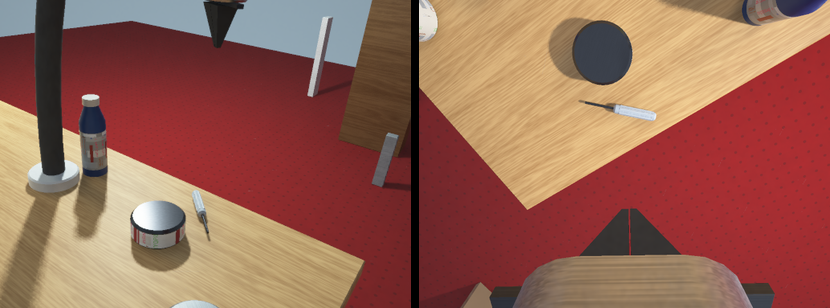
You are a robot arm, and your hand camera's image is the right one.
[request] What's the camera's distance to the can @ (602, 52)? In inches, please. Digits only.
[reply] 14
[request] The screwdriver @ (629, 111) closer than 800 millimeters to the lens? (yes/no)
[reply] yes
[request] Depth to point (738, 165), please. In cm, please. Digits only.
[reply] 121
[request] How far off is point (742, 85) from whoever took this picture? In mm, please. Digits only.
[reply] 1077
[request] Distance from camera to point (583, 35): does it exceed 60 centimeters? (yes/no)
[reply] no
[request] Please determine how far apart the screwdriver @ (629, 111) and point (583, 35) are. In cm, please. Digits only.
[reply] 13
